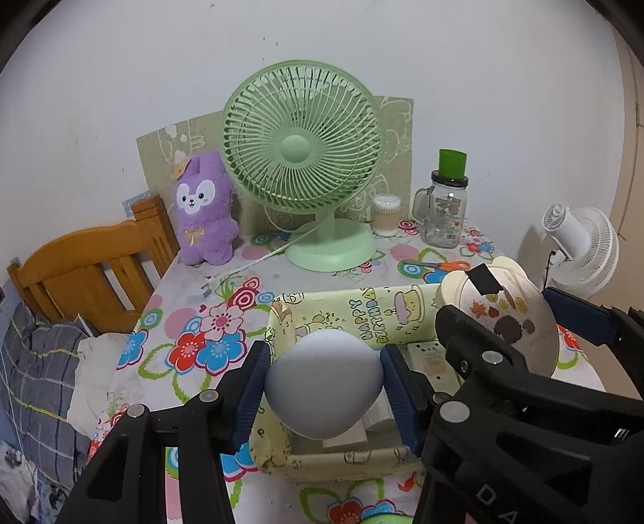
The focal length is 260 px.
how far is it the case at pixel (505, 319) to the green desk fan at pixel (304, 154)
26.5 centimetres
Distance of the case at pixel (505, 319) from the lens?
10.2 centimetres
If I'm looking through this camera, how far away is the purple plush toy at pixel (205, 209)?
43.6 centimetres
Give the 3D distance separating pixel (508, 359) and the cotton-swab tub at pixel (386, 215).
45.9 centimetres
